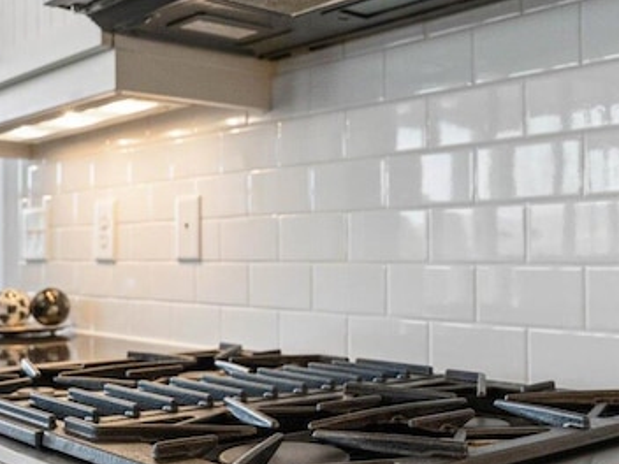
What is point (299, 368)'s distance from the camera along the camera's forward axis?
3.96ft

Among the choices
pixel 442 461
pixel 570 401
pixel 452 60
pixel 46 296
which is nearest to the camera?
pixel 442 461

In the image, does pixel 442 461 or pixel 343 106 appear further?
pixel 343 106

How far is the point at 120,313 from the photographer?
2.02 meters

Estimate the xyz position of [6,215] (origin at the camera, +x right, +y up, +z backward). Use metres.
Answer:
(-0.87, 0.05, -2.52)

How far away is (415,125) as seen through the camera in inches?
54.1

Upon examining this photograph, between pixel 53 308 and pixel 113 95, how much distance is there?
74 centimetres

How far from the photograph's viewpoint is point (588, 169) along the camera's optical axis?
1172 millimetres

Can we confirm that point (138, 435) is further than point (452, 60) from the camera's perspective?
No

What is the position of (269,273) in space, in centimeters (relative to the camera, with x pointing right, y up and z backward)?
(-7, -8, -162)

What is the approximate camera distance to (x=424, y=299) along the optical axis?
1360mm

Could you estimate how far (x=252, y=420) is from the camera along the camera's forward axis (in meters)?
0.83

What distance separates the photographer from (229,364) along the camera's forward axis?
1.21 meters

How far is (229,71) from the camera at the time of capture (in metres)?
1.56

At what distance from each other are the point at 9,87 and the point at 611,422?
4.22 ft

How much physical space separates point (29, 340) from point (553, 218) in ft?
4.10

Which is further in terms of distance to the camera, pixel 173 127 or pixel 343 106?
pixel 173 127

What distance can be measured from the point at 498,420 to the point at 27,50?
109 centimetres

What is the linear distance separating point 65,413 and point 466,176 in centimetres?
69

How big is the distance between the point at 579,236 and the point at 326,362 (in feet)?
1.30

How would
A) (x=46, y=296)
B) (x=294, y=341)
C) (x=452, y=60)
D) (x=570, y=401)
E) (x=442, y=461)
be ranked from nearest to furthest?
1. (x=442, y=461)
2. (x=570, y=401)
3. (x=452, y=60)
4. (x=294, y=341)
5. (x=46, y=296)

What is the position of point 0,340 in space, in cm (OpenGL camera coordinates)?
(-69, -24, -196)

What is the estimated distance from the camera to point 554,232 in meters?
1.21
